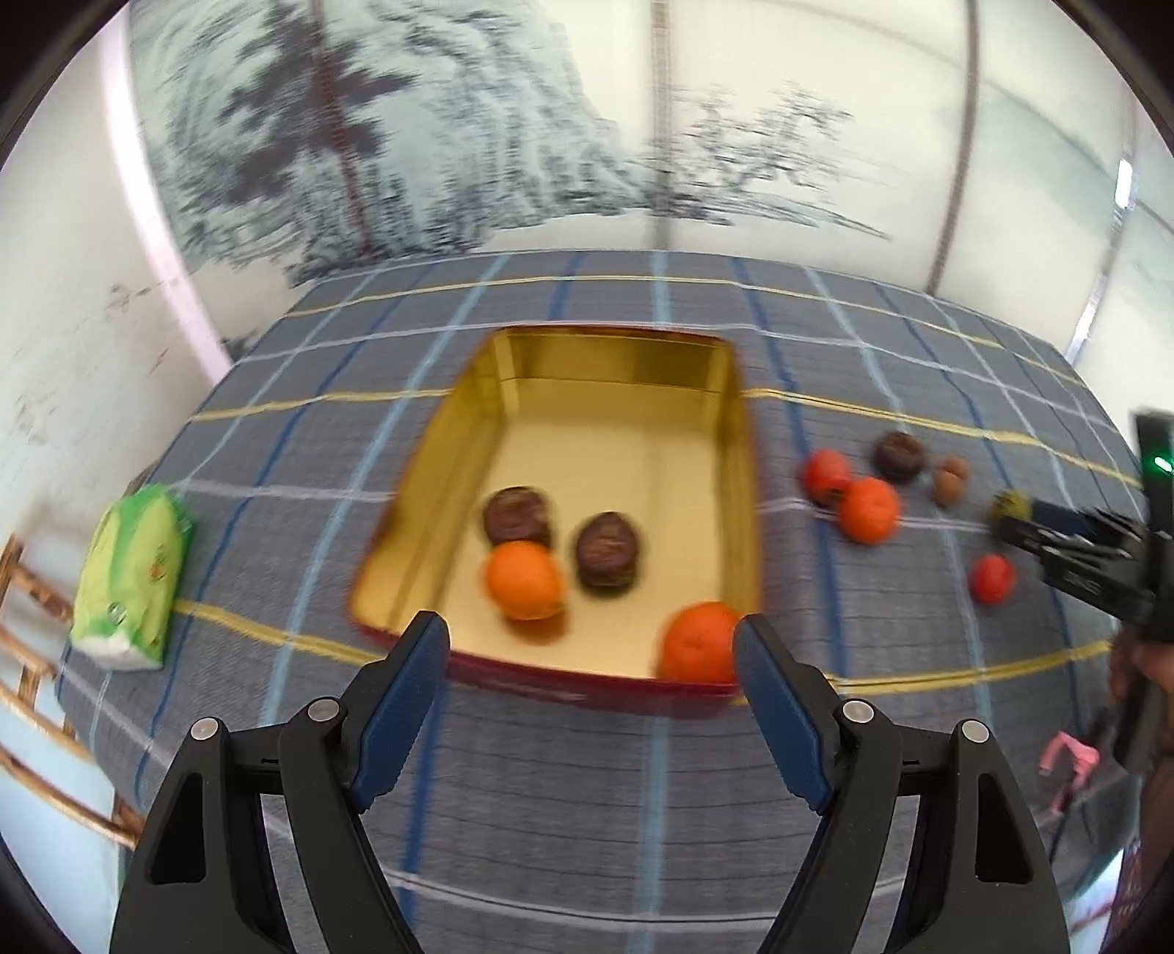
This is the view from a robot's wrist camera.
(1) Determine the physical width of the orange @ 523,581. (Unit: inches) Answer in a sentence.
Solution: The width across the orange @ 523,581 works out to 1.5 in.
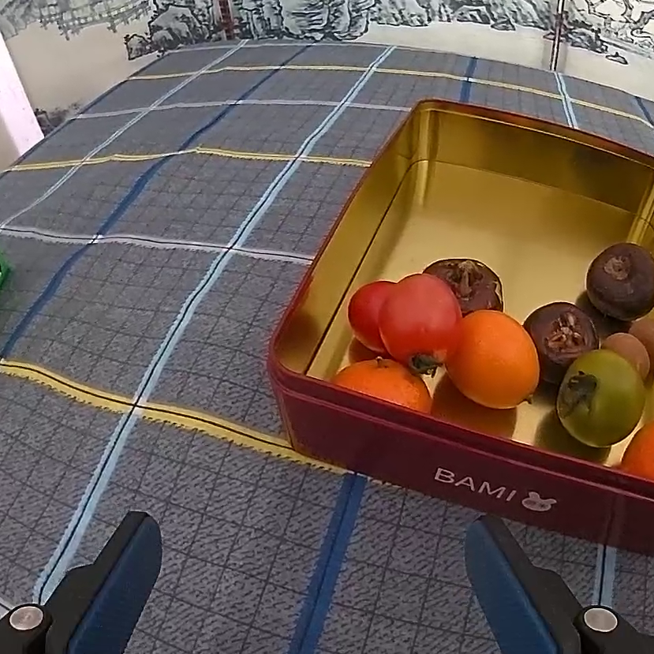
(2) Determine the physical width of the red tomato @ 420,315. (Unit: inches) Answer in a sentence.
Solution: The width across the red tomato @ 420,315 works out to 1.2 in.
